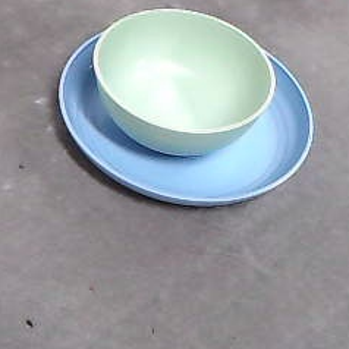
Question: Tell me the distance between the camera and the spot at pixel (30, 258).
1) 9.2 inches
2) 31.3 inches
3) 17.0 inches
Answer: 3

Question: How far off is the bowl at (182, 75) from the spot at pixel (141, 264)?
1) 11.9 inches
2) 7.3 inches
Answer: 2

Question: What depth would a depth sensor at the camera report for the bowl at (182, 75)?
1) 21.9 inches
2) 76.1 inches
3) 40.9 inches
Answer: 1

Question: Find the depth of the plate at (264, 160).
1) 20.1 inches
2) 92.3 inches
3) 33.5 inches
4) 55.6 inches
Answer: 1

